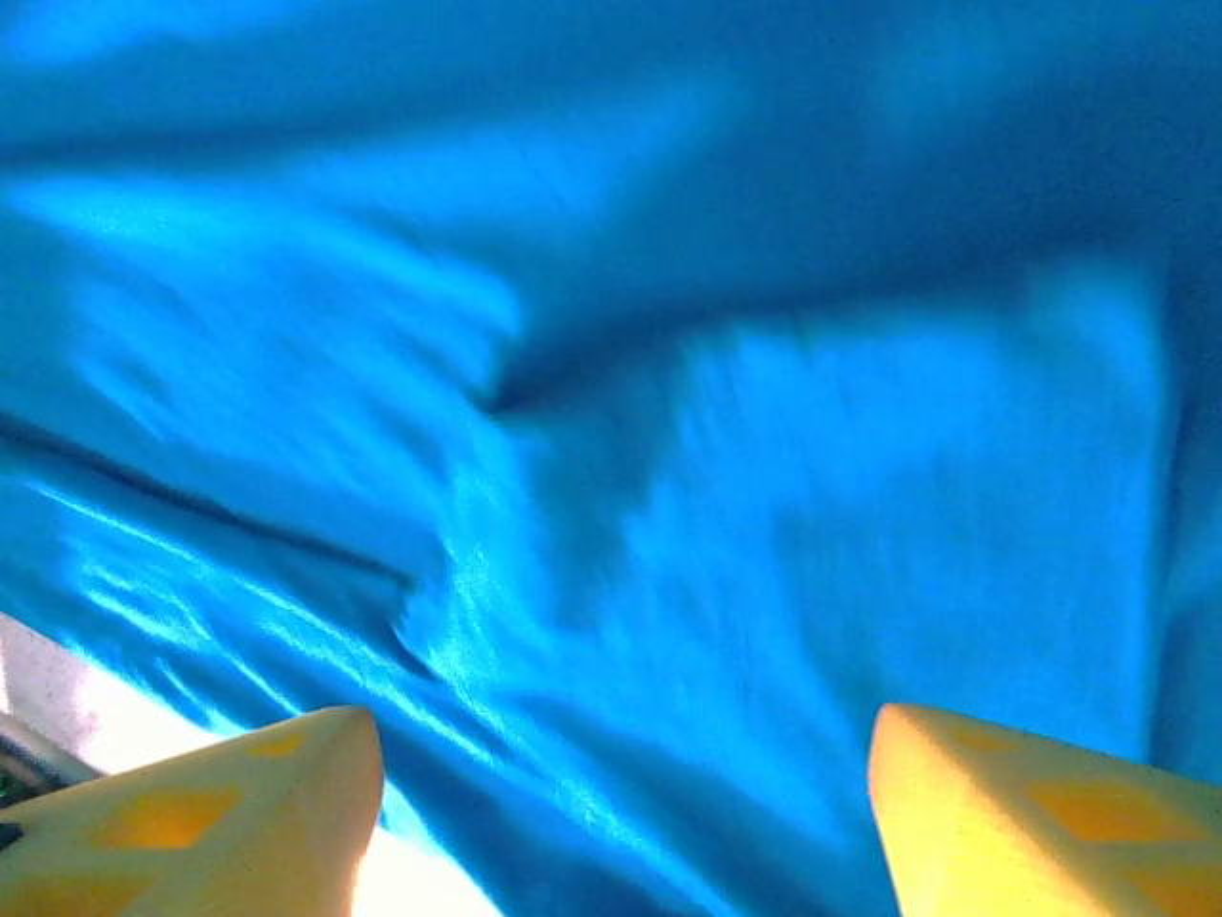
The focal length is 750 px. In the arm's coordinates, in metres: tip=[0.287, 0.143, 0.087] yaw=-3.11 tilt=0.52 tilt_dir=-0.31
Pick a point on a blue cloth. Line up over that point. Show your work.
Blue cloth: pixel (621, 392)
Going straight down, the gripper lands at: (797, 538)
Gap right in the picture ≈ -0.040 m
Gap up in the picture ≈ 0.028 m
Picture right, in the arm's axes = (cos(yaw), sin(yaw)) = (cos(-3.11), sin(-3.11)) = (-1.000, -0.032)
Picture up, in the arm's axes = (-sin(yaw), cos(yaw)) = (0.032, -1.000)
Move = gap right × picture right + gap up × picture up = -0.040 × (-1.000, -0.032) + 0.028 × (0.032, -1.000) = (0.041, -0.027) m
New position = tip + move = (0.287, 0.143) + (0.041, -0.027) = (0.328, 0.116) m
Distance to move = √(0.041² + (-0.027)²) = 0.049 m
Lined up before the move (within 0.02 m)? 0.049 ≥ 0.02, so no
